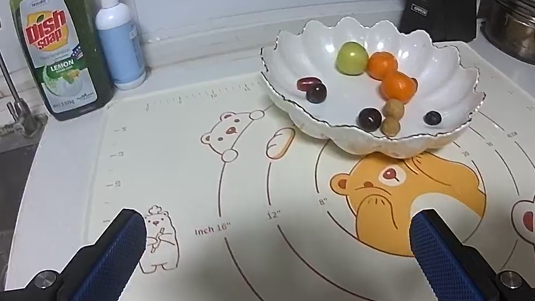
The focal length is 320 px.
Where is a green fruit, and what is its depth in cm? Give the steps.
Pixel: (352, 58)
Opposite edges: (347, 74), (356, 42)
Span in pixels = √((356 − 347)² + (74 − 42)²) = 33 px
Physical span ≈ 4.9 cm
Depth = focal length × physical span / span in pixels = 320 × 4.9 / 33 = 47.5 cm
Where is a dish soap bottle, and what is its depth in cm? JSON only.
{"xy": [53, 23], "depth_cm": 33.2}
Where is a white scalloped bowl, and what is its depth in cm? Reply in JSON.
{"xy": [448, 84], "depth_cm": 40.5}
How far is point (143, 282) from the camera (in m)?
0.237
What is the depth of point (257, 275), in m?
0.246
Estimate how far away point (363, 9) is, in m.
0.601
